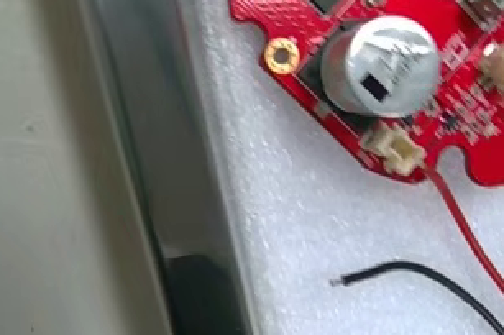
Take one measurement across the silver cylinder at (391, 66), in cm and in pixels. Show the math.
True size ≈ 2.2 cm
Opposite edges: (320, 66), (439, 66)
Apparent size = 439 - 320 = 119 px
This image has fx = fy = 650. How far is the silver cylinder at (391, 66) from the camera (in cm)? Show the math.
Depth = focal length × true size / apparent size = 650 × 2.2 / 119 = 12.0 cm
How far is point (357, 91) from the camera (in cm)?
11.8
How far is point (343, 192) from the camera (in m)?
0.136
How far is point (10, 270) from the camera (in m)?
0.112
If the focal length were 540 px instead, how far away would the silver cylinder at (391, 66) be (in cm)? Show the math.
Depth = focal length × true size / apparent size = 540 × 2.2 / 119 = 10.0 cm
